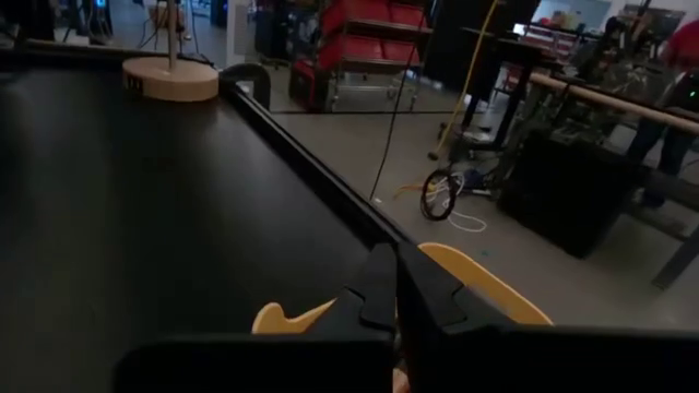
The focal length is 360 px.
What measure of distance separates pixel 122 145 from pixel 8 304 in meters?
0.227

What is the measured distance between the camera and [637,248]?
2.293m

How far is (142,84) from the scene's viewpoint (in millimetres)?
515

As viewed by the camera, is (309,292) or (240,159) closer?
(309,292)

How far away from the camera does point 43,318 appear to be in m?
0.202

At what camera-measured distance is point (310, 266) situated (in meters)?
0.288

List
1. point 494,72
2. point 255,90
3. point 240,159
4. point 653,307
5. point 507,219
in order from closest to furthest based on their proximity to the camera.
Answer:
point 240,159, point 255,90, point 653,307, point 507,219, point 494,72

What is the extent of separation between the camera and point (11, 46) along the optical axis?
0.540 m

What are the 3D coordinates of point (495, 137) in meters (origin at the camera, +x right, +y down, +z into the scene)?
(1.289, -0.559, 3.195)

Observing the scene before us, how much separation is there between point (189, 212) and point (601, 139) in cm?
266.4

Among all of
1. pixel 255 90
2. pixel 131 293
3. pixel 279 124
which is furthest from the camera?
pixel 255 90

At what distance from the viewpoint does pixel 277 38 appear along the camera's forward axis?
4.337 metres

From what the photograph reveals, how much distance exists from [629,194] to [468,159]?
4.054 feet

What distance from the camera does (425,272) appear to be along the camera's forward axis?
0.083 meters

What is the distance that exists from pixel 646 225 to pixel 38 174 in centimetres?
337.8

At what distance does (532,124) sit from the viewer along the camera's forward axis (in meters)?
2.350

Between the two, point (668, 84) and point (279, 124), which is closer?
point (279, 124)

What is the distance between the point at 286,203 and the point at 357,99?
3.297 m

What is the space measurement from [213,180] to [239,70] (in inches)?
13.60

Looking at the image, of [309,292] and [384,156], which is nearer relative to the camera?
[309,292]

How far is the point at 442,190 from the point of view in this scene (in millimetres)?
2418

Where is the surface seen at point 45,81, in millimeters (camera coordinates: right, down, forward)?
(-437, -167, 497)

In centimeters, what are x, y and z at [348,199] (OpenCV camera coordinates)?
(-0.4, 0.1, 36.9)
